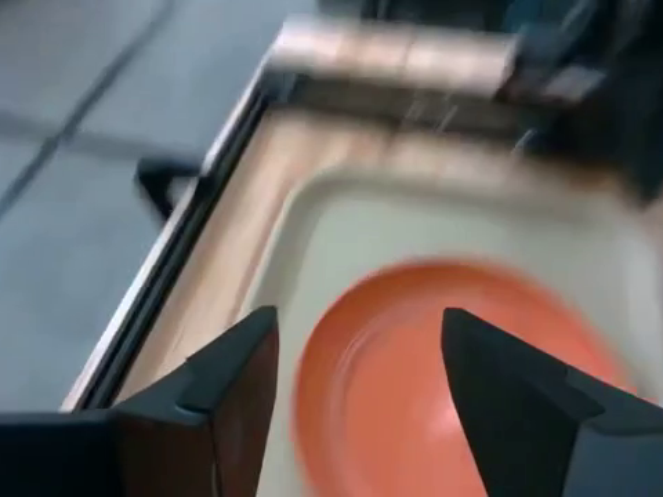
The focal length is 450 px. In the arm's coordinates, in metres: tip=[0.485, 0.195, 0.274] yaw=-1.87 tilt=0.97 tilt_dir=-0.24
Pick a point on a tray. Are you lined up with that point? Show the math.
Tray: pixel (568, 239)
Going straight down, the gripper lands at: (381, 488)
Offset right in the image: about 0.194 m
Offset up in the image: about 0.210 m
Image right, in the arm's axes = (cos(yaw), sin(yaw)) = (cos(-1.87), sin(-1.87)) = (-0.295, -0.956)
Image up, in the arm's axes = (-sin(yaw), cos(yaw)) = (0.956, -0.295)
Move = offset right * image right + offset up * image up = 0.194 * (-0.295, -0.956) + 0.210 * (0.956, -0.295) = (0.144, -0.247) m
Target = tip + move = (0.485, 0.195) + (0.144, -0.247) = (0.629, -0.052) m
Length of the move = sqrt(0.144^2 + (-0.247)^2) = 0.286 m
Lined up (within 0.02 m)? 0.286 >= 0.02, so no
